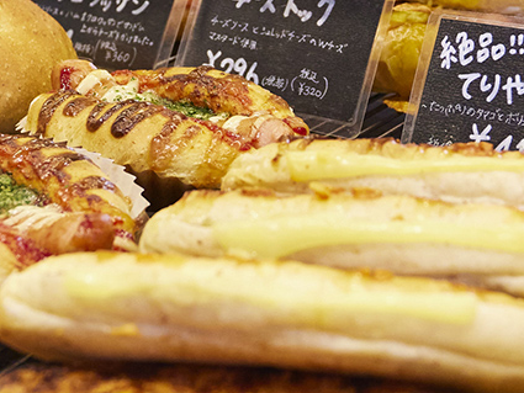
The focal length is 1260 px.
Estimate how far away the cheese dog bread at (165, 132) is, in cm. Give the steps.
Edge pixels: (23, 118), (304, 134)
Actual size ≈ 11.1 cm
Apparent size = sqrt((304 - 23)^2 + (134 - 118)^2) = 281 px
Distance = focal length * actual size / apparent size = 1260 * 11.1 / 281 = 49.8 cm
